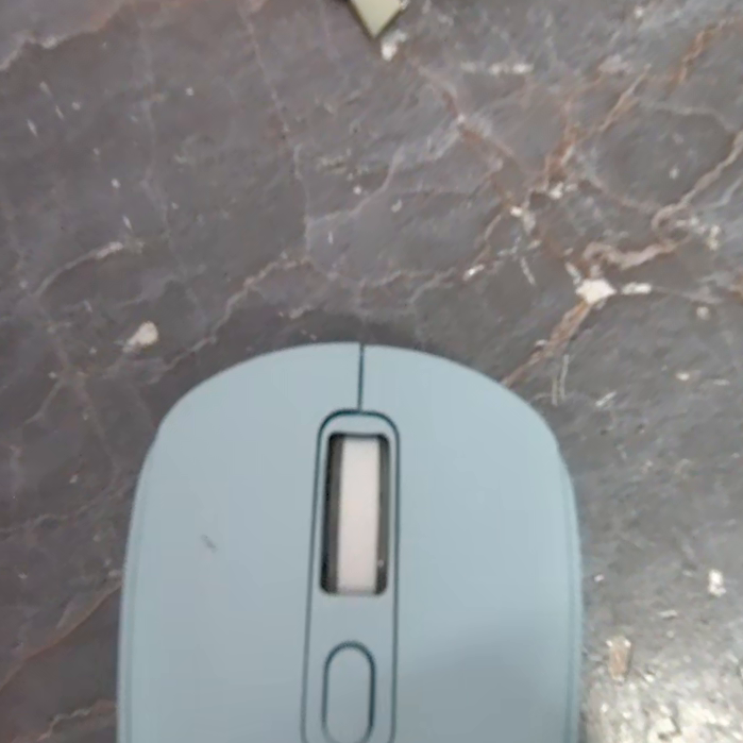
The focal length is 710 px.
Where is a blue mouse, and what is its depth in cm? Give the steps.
Pixel: (354, 584)
Edges: (119, 724), (576, 724)
Size in pixels = 576 - 119 = 457 px
True size ~ 5.4 cm
Depth = focal length * true size / size in pixels = 710 * 5.4 / 457 = 8.4 cm
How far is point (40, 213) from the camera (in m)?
0.109
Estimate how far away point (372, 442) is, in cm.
9.1
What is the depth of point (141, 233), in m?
0.110
